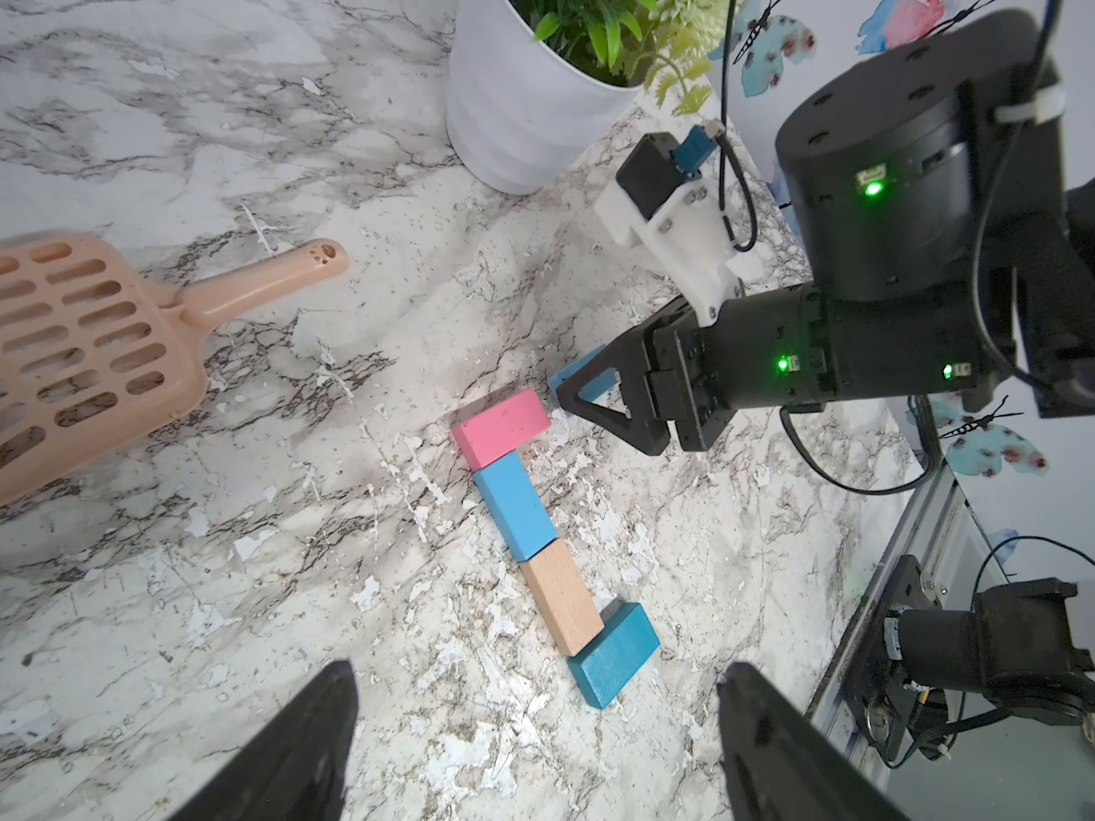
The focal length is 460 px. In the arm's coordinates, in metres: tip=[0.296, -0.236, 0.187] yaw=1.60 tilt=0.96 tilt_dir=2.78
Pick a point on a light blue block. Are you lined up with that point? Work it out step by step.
Light blue block: at (504, 483)
Spot straight below the gripper: (371, 642)
Error right in the image ~ 0.064 m
Error up in the image ~ 0.082 m
Image right, in the arm's axes = (cos(yaw), sin(yaw)) = (cos(1.60), sin(1.60)) = (-0.029, 1.000)
Image up, in the arm's axes = (-sin(yaw), cos(yaw)) = (-1.000, -0.029)
Move = error right * image right + error up * image up = 0.064 * (-0.029, 1.000) + 0.082 * (-1.000, -0.029) = (-0.084, 0.062) m
Goal = tip + move = (0.296, -0.236) + (-0.084, 0.062) = (0.212, -0.174) m
Distance to move = sqrt((-0.084)**2 + 0.062**2) = 0.104 m
Lined up (within 0.02 m)? 0.104 >= 0.02, so no
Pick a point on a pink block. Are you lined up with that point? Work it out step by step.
Pink block: at (490, 434)
Spot straight below the gripper: (371, 642)
Error right in the image ~ 0.054 m
Error up in the image ~ 0.109 m
Image right, in the arm's axes = (cos(yaw), sin(yaw)) = (cos(1.60), sin(1.60)) = (-0.029, 1.000)
Image up, in the arm's axes = (-sin(yaw), cos(yaw)) = (-1.000, -0.029)
Move = error right * image right + error up * image up = 0.054 * (-0.029, 1.000) + 0.109 * (-1.000, -0.029) = (-0.111, 0.051) m
Goal = tip + move = (0.296, -0.236) + (-0.111, 0.051) = (0.185, -0.185) m
Distance to move = sqrt((-0.111)**2 + 0.051**2) = 0.122 m
Lined up (within 0.02 m)? 0.122 >= 0.02, so no
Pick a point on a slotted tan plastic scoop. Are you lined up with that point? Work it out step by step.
Slotted tan plastic scoop: at (38, 354)
Spot straight below the gripper: (371, 642)
Error right in the image ~ -0.150 m
Error up in the image ~ 0.104 m
Image right, in the arm's axes = (cos(yaw), sin(yaw)) = (cos(1.60), sin(1.60)) = (-0.029, 1.000)
Image up, in the arm's axes = (-sin(yaw), cos(yaw)) = (-1.000, -0.029)
Move = error right * image right + error up * image up = -0.150 * (-0.029, 1.000) + 0.104 * (-1.000, -0.029) = (-0.100, -0.153) m
Goal = tip + move = (0.296, -0.236) + (-0.100, -0.153) = (0.196, -0.389) m
Distance to move = sqrt((-0.100)**2 + (-0.153)**2) = 0.183 m
Lined up (within 0.02 m)? 0.183 >= 0.02, so no
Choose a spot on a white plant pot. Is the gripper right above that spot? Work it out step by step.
White plant pot: at (531, 109)
Spot straight below the gripper: (371, 642)
Error right in the image ~ 0.042 m
Error up in the image ~ 0.287 m
Image right, in the arm's axes = (cos(yaw), sin(yaw)) = (cos(1.60), sin(1.60)) = (-0.029, 1.000)
Image up, in the arm's axes = (-sin(yaw), cos(yaw)) = (-1.000, -0.029)
Move = error right * image right + error up * image up = 0.042 * (-0.029, 1.000) + 0.287 * (-1.000, -0.029) = (-0.288, 0.034) m
Goal = tip + move = (0.296, -0.236) + (-0.288, 0.034) = (0.008, -0.202) m
Distance to move = sqrt((-0.288)**2 + 0.034**2) = 0.290 m
Lined up (within 0.02 m)? 0.290 >= 0.02, so no
